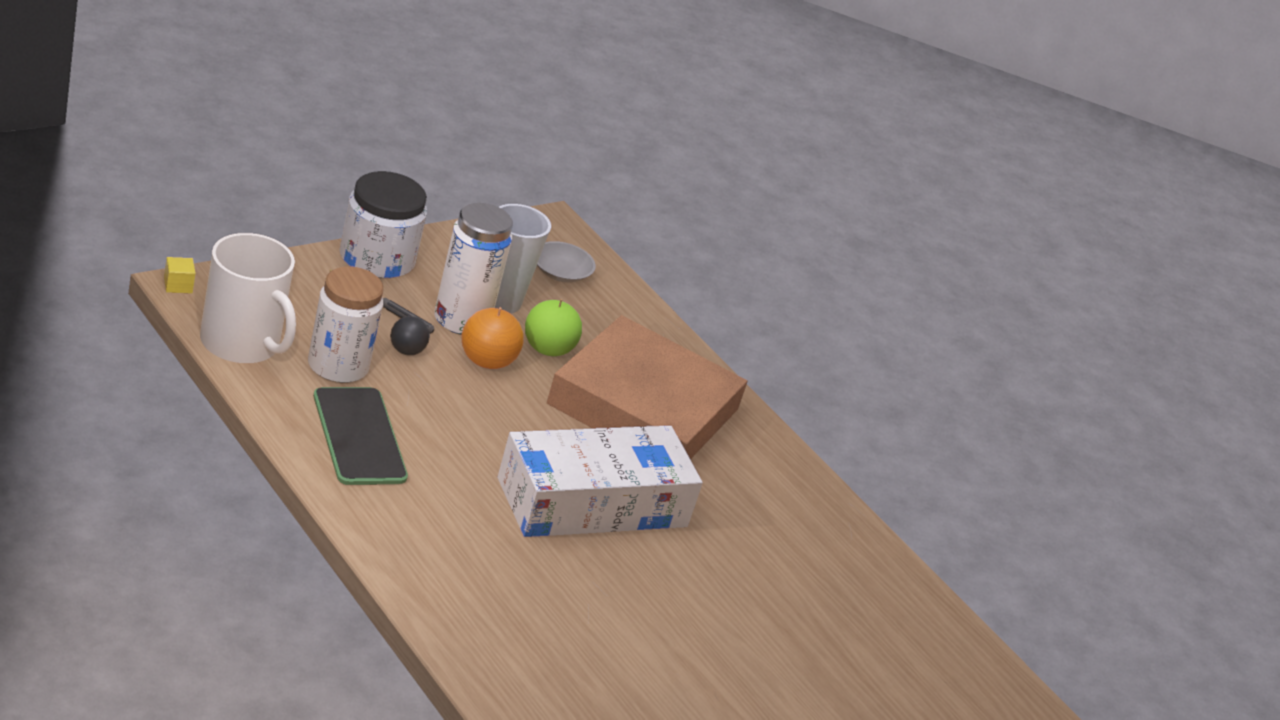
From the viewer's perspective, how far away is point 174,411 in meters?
3.168

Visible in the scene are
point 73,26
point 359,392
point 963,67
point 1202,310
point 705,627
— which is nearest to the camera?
point 705,627

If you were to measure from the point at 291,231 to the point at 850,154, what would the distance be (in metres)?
1.296

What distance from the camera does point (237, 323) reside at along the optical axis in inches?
84.49

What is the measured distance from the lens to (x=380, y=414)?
2151mm

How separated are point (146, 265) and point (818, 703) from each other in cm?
183.5

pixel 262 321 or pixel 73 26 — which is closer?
pixel 262 321

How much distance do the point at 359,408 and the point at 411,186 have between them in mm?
320

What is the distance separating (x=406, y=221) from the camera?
232.2 cm

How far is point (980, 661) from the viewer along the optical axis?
208.5 centimetres

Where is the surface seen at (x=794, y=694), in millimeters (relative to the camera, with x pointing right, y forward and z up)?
(147, 1980, -318)

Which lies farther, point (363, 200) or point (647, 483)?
point (363, 200)

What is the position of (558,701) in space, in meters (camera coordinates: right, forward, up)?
(-0.074, 1.896, -0.311)

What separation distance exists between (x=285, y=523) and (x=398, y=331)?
879 millimetres

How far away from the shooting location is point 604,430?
7.000 feet

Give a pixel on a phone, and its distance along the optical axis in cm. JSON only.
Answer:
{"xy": [359, 436], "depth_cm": 211.5}

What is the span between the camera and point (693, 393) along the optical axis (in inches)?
88.86

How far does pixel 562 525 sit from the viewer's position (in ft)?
6.801

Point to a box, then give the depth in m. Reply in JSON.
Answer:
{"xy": [598, 480], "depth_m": 2.066}
